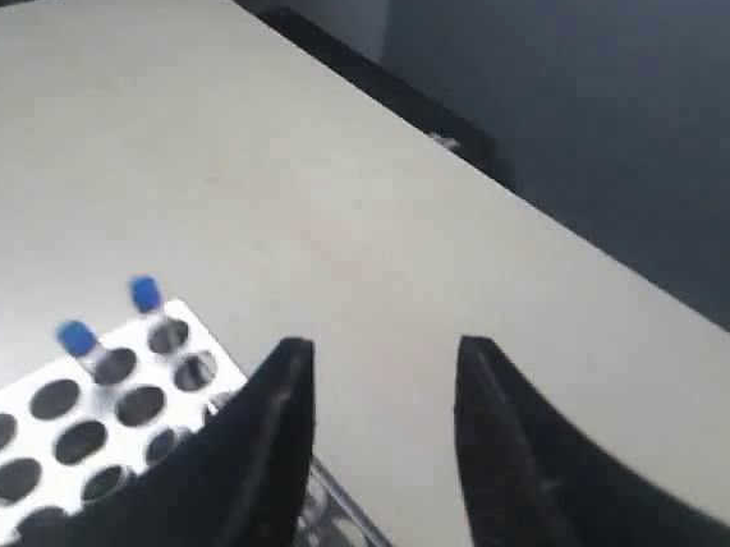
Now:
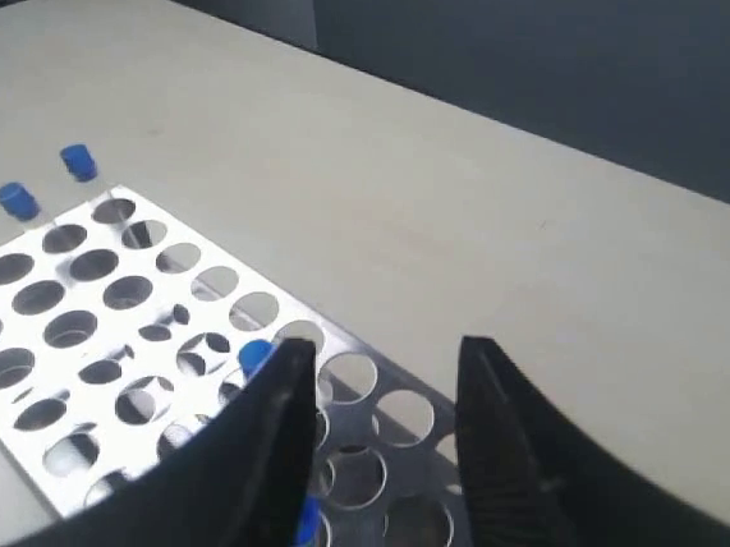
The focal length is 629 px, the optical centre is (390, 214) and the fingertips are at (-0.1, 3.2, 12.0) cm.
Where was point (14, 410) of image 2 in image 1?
out of view
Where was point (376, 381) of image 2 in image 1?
out of view
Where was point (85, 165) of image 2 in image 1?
[149, 299]
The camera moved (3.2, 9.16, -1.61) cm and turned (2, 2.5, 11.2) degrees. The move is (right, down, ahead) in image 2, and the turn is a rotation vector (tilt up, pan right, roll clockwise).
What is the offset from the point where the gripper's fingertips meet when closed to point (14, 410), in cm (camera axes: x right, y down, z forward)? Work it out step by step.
In image 1: out of view, so can't triangulate
Estimated depth ≈ 22.7 cm
Right of the camera ≈ -13.4 cm
Down from the camera ≈ 7.0 cm
From the fingertips = (right, down, depth) - fingertips = (-13.4, 7.0, 22.7) - (-0.1, 3.2, 12.0) = (-13.3, 3.8, 10.7) cm
Would the fingertips close on that exact spot? no
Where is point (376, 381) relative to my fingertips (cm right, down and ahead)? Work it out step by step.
In image 1: out of view, so can't triangulate
Estimated depth ≈ 23.1 cm
Right of the camera = (x - centre x) · depth / focal length = (376 - 390) · 23.1 / 629 = -0.5 cm
Down from the camera = (y - centre y) · depth / focal length = (381 - 214) · 23.1 / 629 = 6.1 cm
From the fingertips = (right, down, depth) - fingertips = (-0.5, 6.1, 23.1) - (-0.1, 3.2, 12.0) = (-0.4, 2.9, 11.1) cm
Would the fingertips close on that exact spot? no
